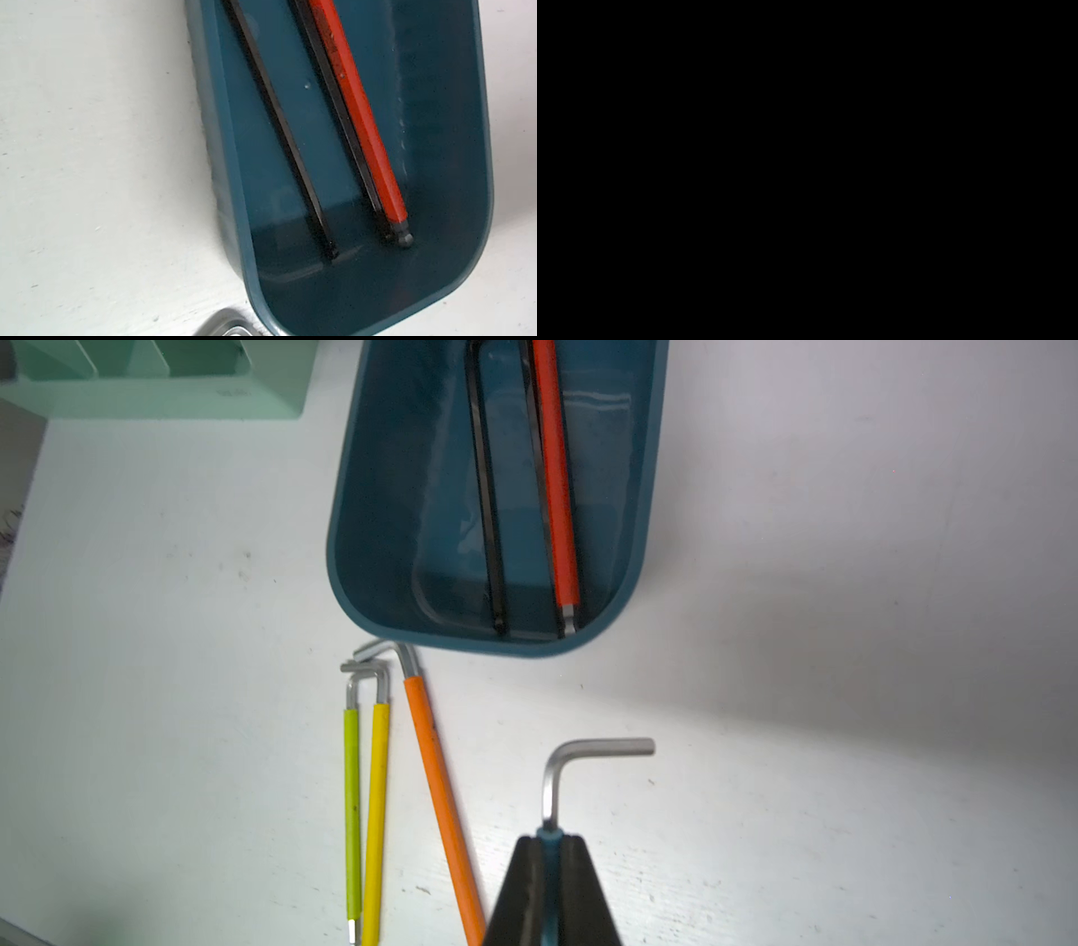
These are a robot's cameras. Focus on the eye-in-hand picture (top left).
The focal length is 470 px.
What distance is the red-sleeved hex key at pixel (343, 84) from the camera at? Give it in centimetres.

28 cm

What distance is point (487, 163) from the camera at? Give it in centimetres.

28 cm

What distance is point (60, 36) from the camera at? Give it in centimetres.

23 cm

